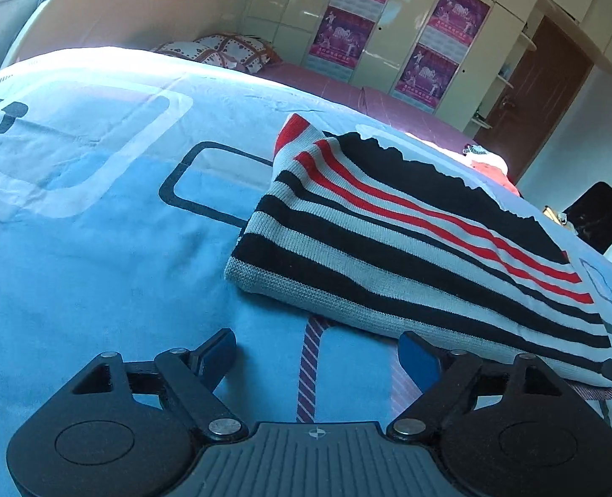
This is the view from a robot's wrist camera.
<question>I need to know: is the spot at pixel (211, 377) nearer the camera than the spot at pixel (496, 32) is? (yes/no)</question>
<answer>yes</answer>
<question>Between the spot at pixel (385, 84) and the spot at pixel (337, 41), what's the distance (m)? Round it. Tell me briefly.</question>
<answer>~0.5 m</answer>
<question>Could you estimate how far the spot at pixel (385, 84) is from the camera (m)? Round it. Tell me briefly.</question>
<answer>2.2 m, roughly.</answer>
<question>Please estimate how far the spot at pixel (450, 111) lies from the spot at pixel (557, 213). (Unit: m) Round it. Answer in a sentence.</question>
<answer>I get 1.3 m.</answer>
